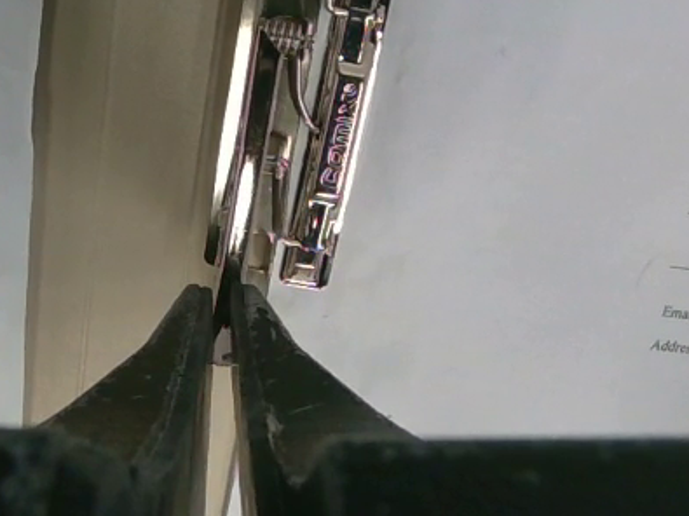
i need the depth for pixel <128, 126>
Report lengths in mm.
Somewhere near 147 millimeters.
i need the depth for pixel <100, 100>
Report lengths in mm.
Somewhere near 143 millimeters.
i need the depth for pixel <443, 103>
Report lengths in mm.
Somewhere near 160 millimeters.
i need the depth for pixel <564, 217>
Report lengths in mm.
Somewhere near 176 millimeters.
